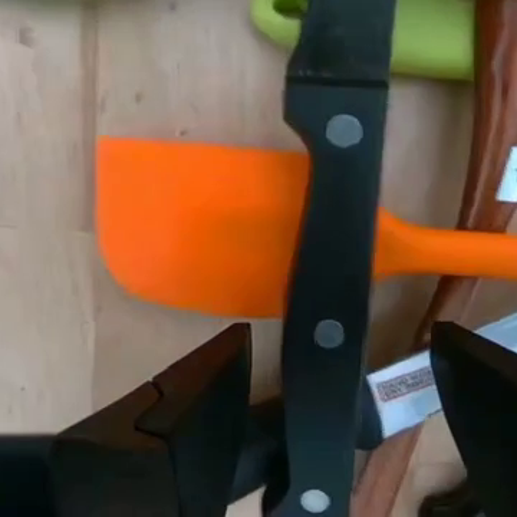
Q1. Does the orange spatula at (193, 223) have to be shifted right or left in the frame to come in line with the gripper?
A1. Right

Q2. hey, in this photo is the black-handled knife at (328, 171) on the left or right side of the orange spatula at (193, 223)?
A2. Right

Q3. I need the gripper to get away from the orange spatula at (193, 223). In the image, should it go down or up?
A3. Down

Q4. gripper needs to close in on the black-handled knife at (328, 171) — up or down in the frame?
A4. Up

